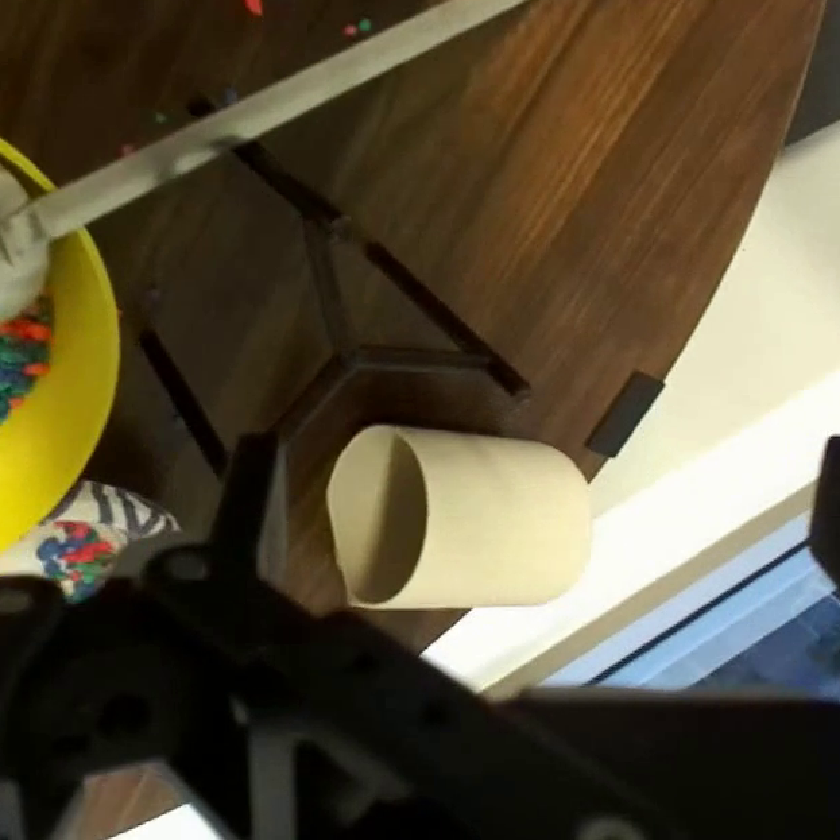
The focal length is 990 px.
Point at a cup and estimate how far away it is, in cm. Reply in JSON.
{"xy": [457, 507], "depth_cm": 41.0}
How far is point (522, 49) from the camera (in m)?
0.39
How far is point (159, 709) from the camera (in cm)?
11.5
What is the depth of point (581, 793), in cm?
7.3
